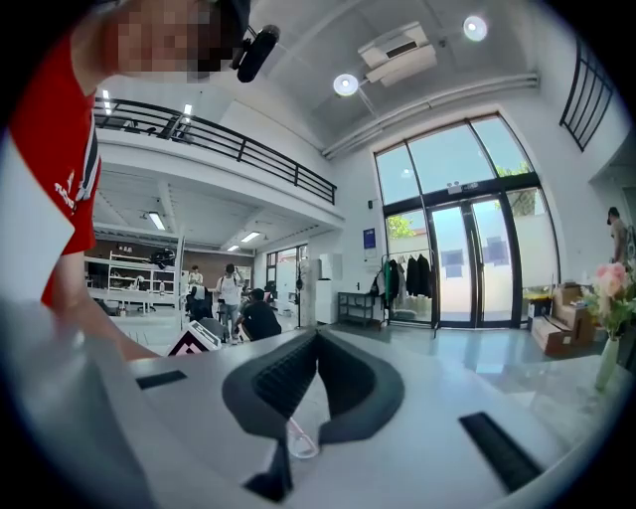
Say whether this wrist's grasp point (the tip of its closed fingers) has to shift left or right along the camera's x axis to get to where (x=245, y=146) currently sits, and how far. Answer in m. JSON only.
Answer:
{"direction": "left", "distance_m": 1.413}

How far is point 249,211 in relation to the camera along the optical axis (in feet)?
10.305

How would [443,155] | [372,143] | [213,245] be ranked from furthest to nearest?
[213,245], [372,143], [443,155]

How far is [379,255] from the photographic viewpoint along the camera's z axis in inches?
117.20

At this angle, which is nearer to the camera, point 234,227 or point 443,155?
point 443,155

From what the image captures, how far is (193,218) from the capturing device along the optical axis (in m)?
3.115

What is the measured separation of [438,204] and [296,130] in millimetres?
3873

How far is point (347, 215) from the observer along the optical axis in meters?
3.600

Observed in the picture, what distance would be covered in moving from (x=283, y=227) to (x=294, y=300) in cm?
233.0

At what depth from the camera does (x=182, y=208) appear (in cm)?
261.6

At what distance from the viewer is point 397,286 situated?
8.379 feet

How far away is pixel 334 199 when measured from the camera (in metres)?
3.893

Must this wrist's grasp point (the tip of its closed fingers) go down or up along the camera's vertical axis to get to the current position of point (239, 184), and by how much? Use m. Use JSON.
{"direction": "up", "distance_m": 1.222}

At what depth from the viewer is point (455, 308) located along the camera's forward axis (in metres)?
2.117

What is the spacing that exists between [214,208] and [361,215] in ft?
10.972

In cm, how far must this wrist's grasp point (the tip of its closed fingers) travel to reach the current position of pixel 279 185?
293.7

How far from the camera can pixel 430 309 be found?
245.8cm

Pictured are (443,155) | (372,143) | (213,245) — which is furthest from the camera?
(213,245)

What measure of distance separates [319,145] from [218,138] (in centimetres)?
268.5

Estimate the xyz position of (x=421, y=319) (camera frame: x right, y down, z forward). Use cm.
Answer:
(208.8, 133.1, 257.5)

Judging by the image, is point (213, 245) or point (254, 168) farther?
point (213, 245)

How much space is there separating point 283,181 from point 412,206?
2690mm

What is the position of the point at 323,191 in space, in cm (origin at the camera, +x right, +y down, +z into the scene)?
(9.7, -158.2, 358.1)

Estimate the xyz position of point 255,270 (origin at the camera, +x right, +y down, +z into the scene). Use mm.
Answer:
(-2584, 666, 5787)

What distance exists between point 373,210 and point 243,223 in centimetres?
322.8

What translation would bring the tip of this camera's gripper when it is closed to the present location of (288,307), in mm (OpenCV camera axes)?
(-1010, 1699, 4614)

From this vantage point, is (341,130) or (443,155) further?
(341,130)
